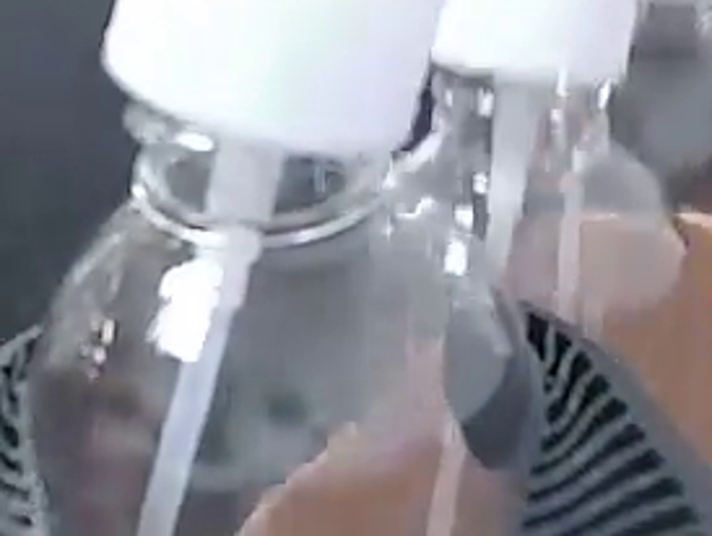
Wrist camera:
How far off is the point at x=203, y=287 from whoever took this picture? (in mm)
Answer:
100
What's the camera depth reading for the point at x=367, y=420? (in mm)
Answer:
103
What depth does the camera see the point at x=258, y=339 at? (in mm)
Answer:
100
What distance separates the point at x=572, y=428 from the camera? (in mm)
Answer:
108
